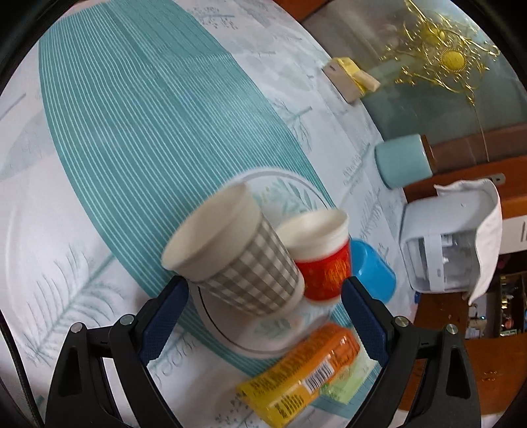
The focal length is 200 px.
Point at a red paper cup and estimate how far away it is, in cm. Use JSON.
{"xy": [326, 259], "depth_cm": 14.8}
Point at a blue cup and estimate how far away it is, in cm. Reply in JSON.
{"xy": [401, 158], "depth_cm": 34.0}
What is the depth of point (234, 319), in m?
0.16
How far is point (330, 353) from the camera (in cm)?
15.7
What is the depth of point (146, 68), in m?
0.13
